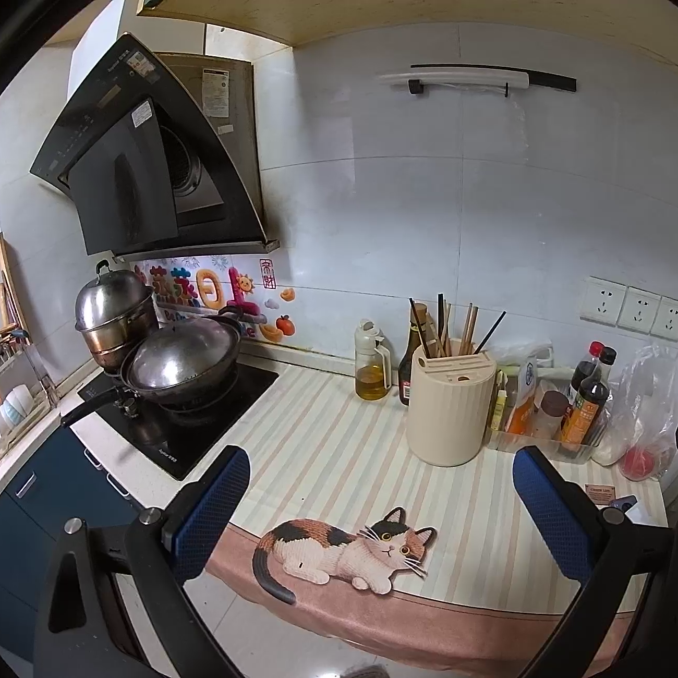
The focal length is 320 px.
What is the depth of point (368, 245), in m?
0.619
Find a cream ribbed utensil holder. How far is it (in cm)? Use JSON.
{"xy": [449, 408], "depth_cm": 48.8}
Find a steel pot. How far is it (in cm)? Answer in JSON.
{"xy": [113, 312], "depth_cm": 67.0}
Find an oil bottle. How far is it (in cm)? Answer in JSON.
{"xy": [372, 368], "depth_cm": 68.8}
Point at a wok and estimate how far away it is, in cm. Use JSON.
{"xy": [181, 363], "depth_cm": 61.4}
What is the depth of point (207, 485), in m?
0.080
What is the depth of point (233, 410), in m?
0.696
